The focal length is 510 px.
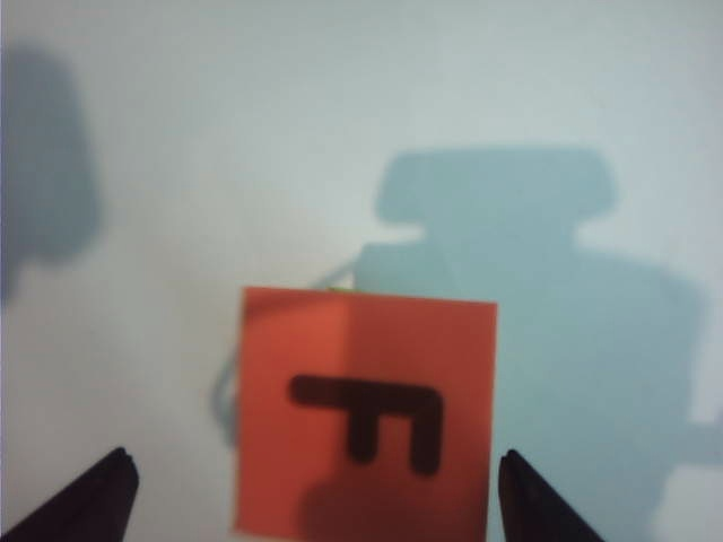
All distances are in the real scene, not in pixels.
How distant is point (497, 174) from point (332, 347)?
4.77 inches

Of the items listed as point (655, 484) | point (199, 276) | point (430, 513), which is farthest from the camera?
point (199, 276)

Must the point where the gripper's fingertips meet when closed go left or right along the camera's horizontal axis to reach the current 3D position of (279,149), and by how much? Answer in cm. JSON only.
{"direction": "left", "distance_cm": 2.7}

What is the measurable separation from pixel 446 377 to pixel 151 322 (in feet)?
0.520

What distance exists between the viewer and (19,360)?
22.3 cm

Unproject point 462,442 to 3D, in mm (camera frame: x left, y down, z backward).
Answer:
(-17, 32, -94)

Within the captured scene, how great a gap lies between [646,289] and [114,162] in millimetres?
216

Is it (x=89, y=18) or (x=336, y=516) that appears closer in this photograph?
(x=336, y=516)

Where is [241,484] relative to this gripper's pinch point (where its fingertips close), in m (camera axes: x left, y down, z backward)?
(0.016, 0.005, -0.005)

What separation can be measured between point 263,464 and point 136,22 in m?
0.202

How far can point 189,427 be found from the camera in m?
0.210

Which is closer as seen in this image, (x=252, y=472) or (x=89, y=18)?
(x=252, y=472)

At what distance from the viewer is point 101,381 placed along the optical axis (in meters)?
0.217

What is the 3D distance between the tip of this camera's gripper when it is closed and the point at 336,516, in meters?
0.010

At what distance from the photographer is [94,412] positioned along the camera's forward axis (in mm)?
217

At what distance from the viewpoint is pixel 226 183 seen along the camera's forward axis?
0.210m

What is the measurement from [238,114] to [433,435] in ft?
0.533

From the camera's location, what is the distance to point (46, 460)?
0.219 m

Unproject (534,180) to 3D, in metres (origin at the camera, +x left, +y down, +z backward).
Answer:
(-0.062, -0.033, -0.190)

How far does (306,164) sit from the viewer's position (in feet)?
0.672

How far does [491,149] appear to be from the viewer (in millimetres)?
193

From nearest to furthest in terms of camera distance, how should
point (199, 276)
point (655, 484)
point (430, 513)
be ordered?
point (430, 513), point (655, 484), point (199, 276)

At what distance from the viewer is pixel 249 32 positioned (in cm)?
21.0

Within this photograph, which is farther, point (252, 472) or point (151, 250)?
point (151, 250)

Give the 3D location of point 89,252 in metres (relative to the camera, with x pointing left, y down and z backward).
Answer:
(0.118, -0.007, -0.219)

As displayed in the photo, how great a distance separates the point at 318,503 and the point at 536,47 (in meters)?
0.173

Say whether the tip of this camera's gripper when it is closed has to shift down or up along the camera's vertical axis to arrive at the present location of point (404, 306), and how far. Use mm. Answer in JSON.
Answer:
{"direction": "up", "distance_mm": 30}
